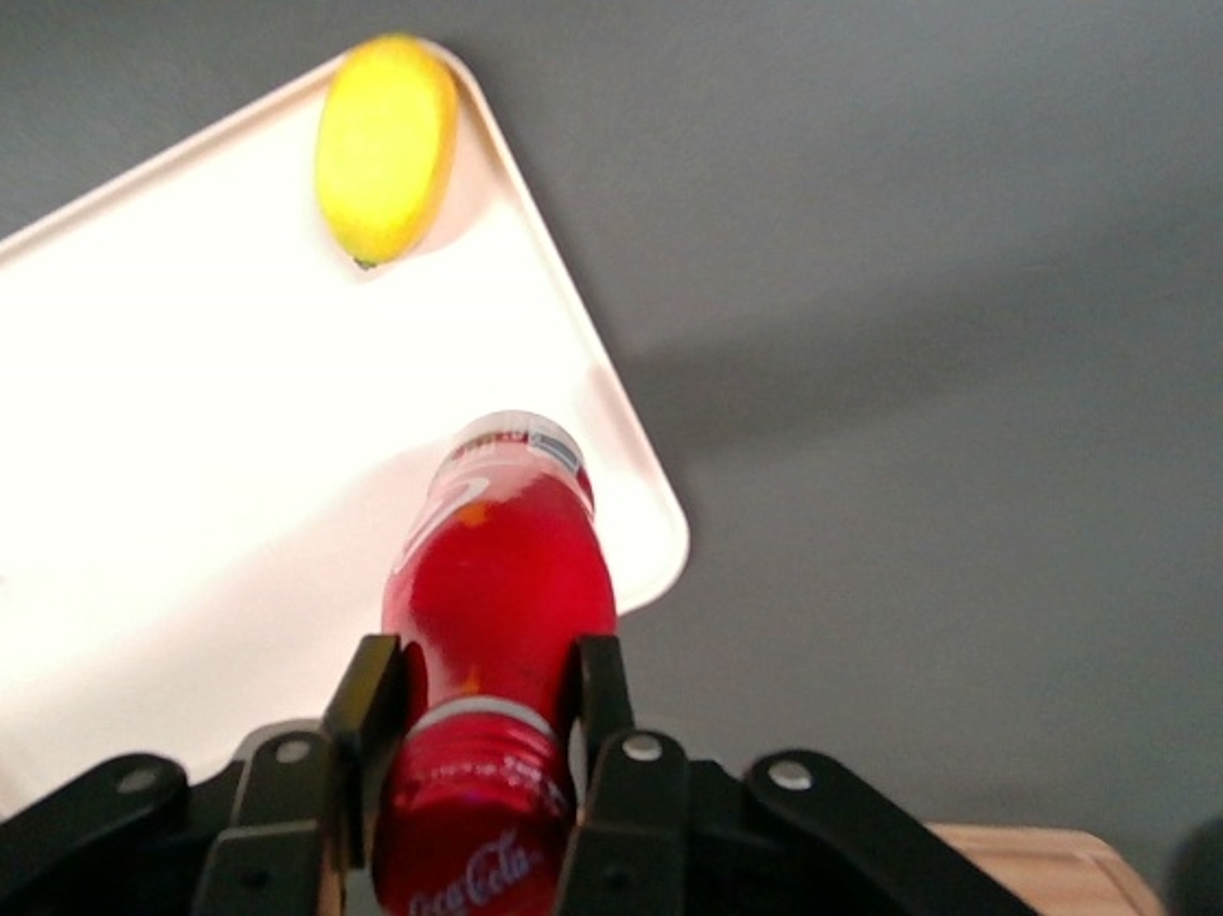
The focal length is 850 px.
Q: Towing the coke bottle located at <494, 621> and the lemon located at <384, 150> away from the lens together, is the lemon located at <384, 150> the trailing one?
A: no
Q: Would a depth camera at this viewpoint give the coke bottle located at <494, 621> a greater depth reading than the lemon located at <384, 150>?
A: no
Q: Which side of the image centre has room free of the lemon located at <384, 150>, right or left?
A: right
